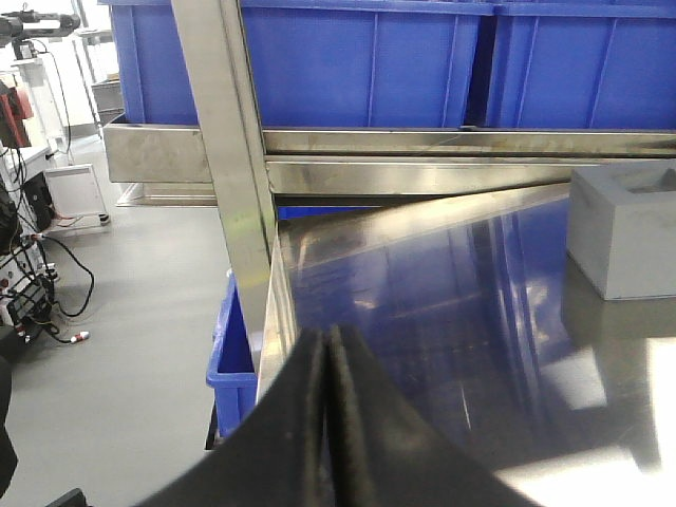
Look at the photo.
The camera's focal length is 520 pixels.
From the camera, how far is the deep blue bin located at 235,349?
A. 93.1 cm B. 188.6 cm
A
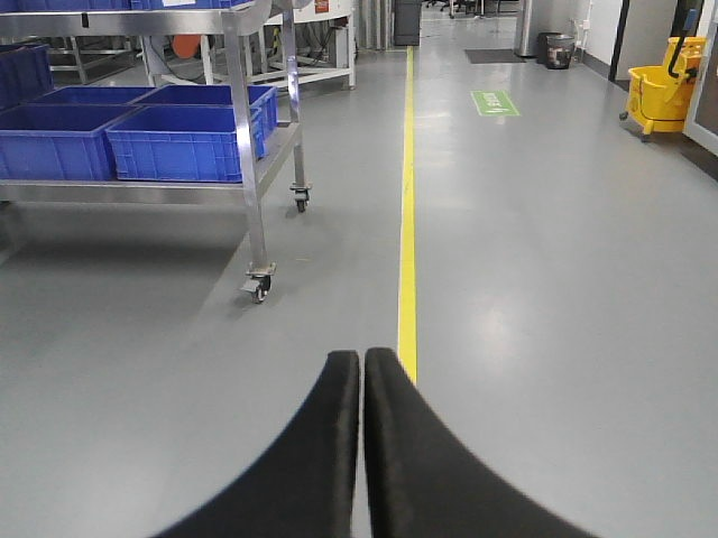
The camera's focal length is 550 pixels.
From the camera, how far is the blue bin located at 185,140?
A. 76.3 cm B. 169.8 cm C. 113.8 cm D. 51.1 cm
B
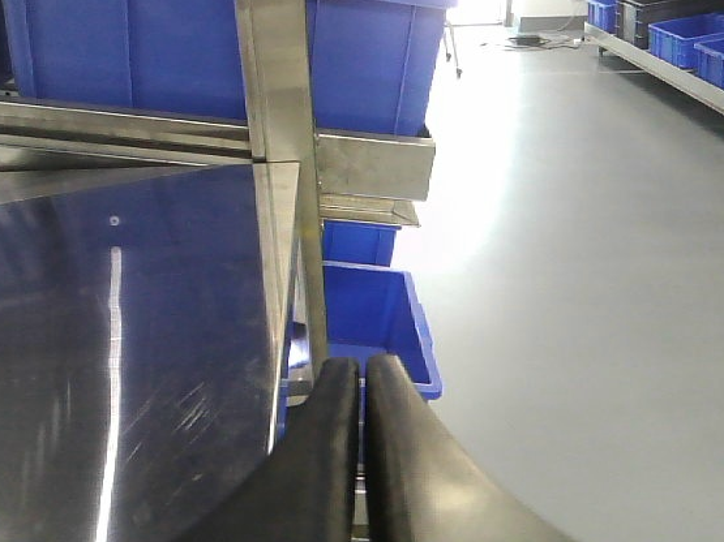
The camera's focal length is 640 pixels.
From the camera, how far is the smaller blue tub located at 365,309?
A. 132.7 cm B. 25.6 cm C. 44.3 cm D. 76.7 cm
A
